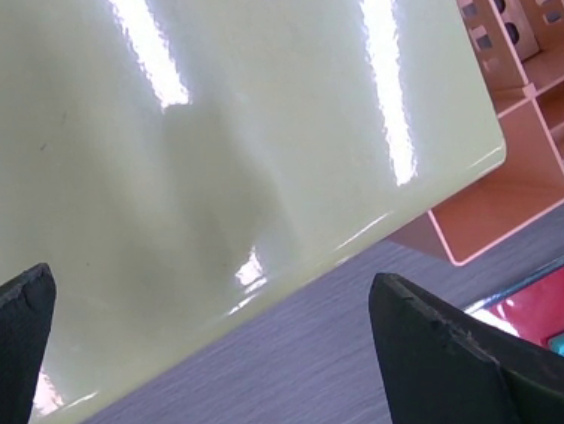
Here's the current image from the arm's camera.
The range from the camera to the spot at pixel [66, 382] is 19cm.
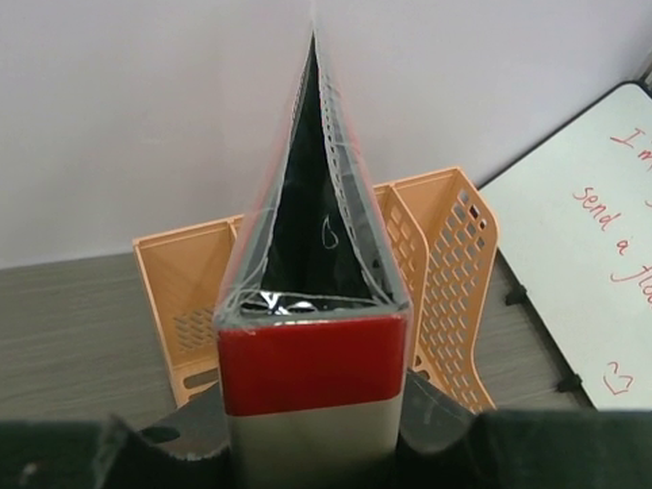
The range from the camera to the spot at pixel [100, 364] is 65cm.
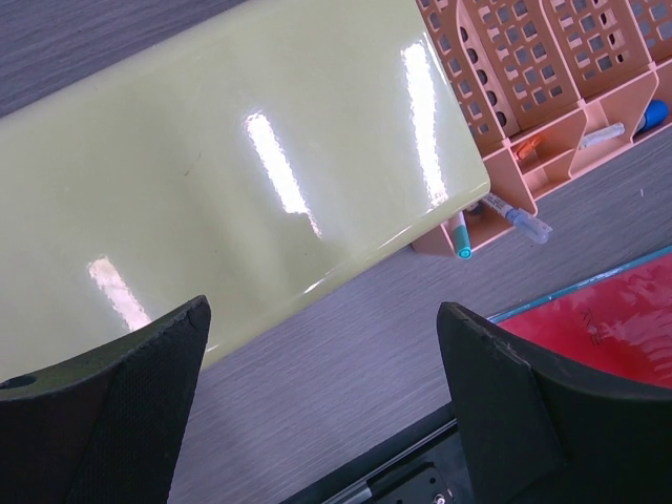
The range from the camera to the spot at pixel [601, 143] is 42cm.
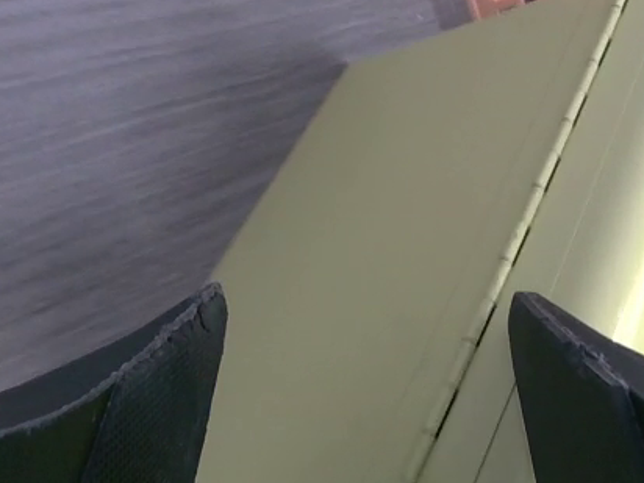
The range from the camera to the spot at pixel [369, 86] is 30cm.
